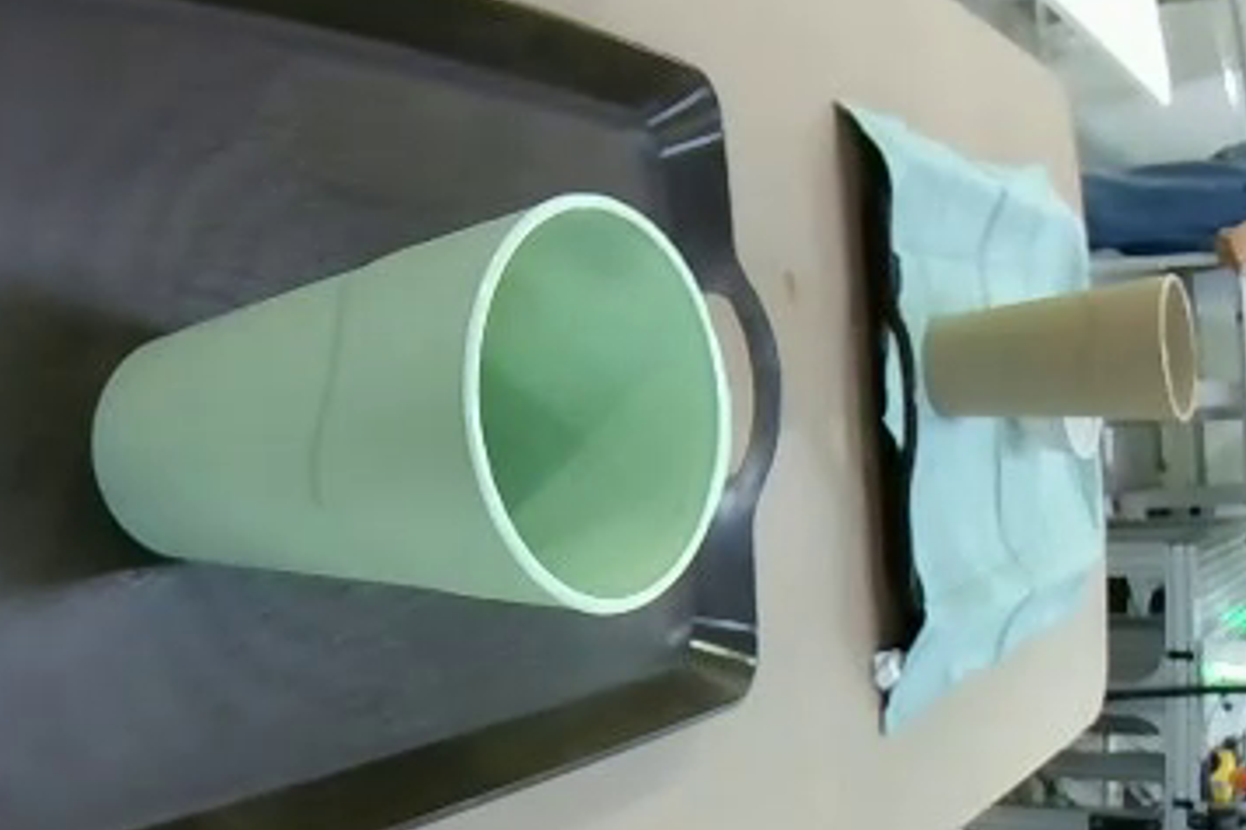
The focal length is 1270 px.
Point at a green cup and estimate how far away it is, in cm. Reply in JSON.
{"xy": [404, 460], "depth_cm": 24.0}
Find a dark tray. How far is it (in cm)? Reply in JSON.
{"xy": [131, 117], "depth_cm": 34.0}
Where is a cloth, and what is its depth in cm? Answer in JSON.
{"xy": [1002, 506], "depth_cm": 87.9}
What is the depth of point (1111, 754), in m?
2.784
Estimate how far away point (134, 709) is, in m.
0.347
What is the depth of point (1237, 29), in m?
3.237
